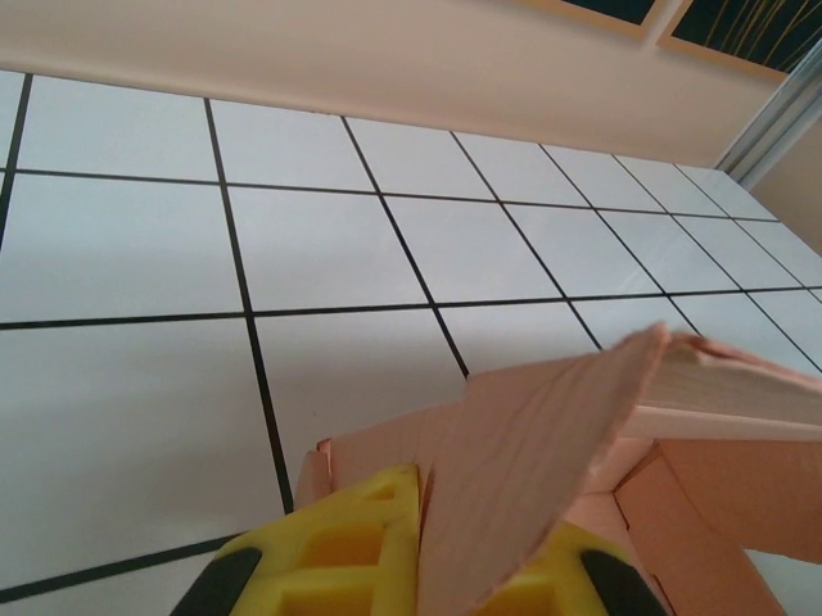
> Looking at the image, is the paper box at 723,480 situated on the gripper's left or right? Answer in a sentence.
Aligning the TCP with the paper box at 723,480 requires a shift to the right.
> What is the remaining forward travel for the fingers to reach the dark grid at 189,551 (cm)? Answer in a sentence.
Looking down the gripper's axis, the fingertips are behind the dark grid at 189,551 by 4.3 cm.
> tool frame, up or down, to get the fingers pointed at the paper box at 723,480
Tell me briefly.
The gripper should go down.
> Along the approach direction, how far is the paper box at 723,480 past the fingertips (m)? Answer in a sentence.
The paper box at 723,480 lies ahead of the gripper tips, along the gripper axis, by 0.074 m.
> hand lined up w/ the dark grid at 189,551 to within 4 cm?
No.
